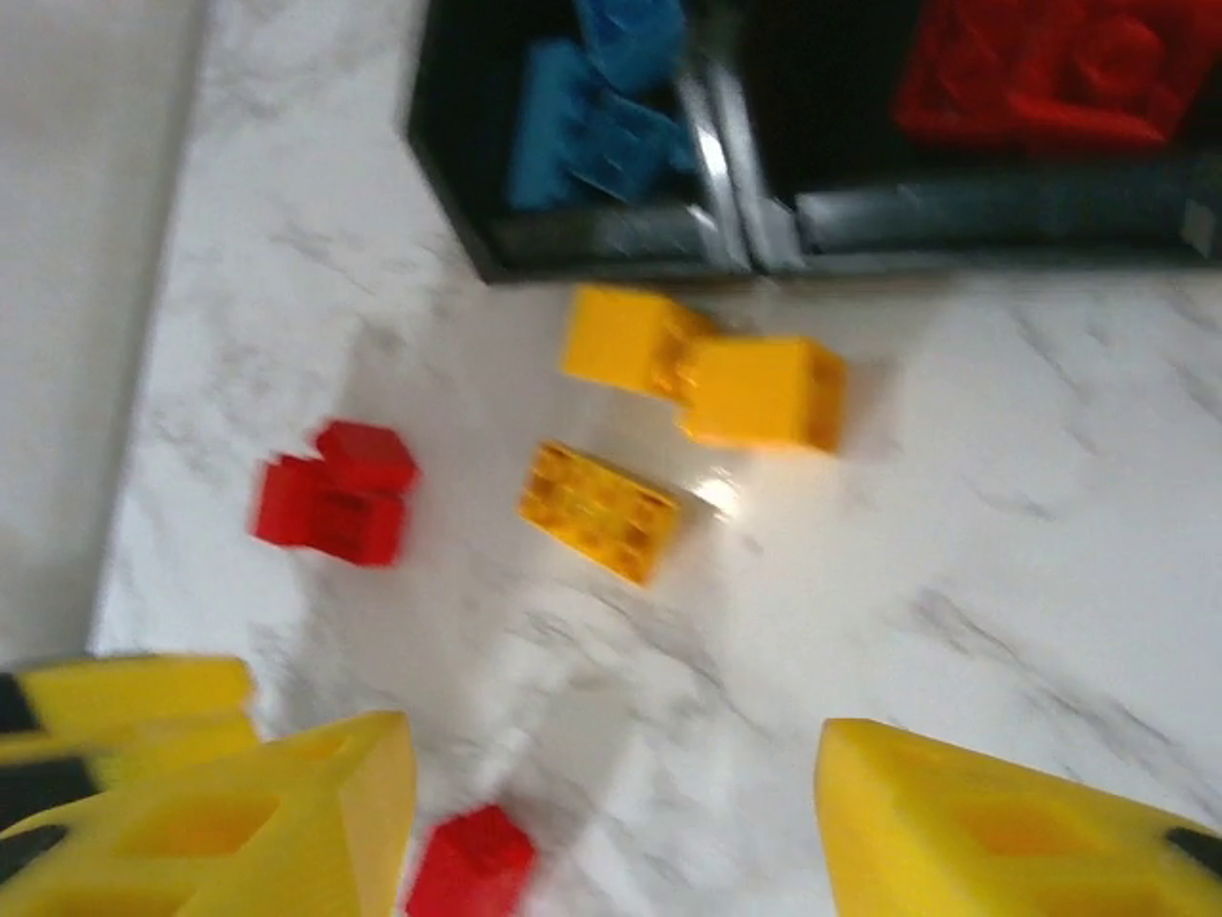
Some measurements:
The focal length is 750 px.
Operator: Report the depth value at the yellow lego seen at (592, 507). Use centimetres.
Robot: Maybe 26.7cm.
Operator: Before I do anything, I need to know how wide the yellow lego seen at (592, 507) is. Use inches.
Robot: About 1.2in.
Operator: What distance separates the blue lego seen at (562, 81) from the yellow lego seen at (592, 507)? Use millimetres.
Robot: Approximately 159mm.
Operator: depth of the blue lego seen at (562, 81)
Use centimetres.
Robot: I'd estimate 27.8cm.
